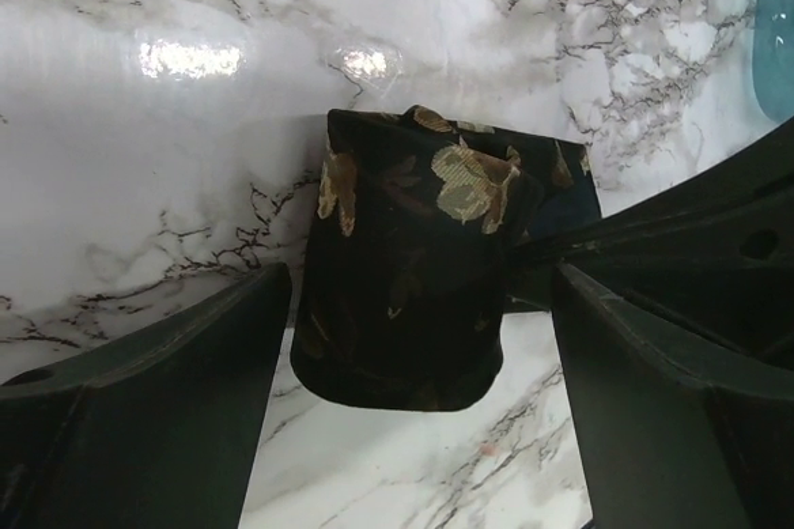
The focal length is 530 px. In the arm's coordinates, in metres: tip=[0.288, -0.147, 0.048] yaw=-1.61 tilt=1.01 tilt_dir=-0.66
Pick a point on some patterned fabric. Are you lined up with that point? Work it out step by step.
Patterned fabric: at (427, 201)
Going straight down, the gripper lands at: (415, 276)
Offset right in the picture ≈ -0.010 m, after correcting for the viewing angle (in raw pixels, the point is right of the landing spot)
Offset up in the picture ≈ 0.023 m
Picture right, in the arm's axes = (cos(yaw), sin(yaw)) = (cos(-1.61), sin(-1.61)) = (-0.039, -0.999)
Picture up, in the arm's axes = (-sin(yaw), cos(yaw)) = (0.999, -0.039)
Move = offset right × picture right + offset up × picture up = -0.010 × (-0.039, -0.999) + 0.023 × (0.999, -0.039) = (0.023, 0.009) m
New position = tip + move = (0.288, -0.147) + (0.023, 0.009) = (0.311, -0.138) m
Distance to move = √(0.023² + 0.009²) = 0.025 m
Lined up (within 0.02 m)? 0.025 ≥ 0.02, so no
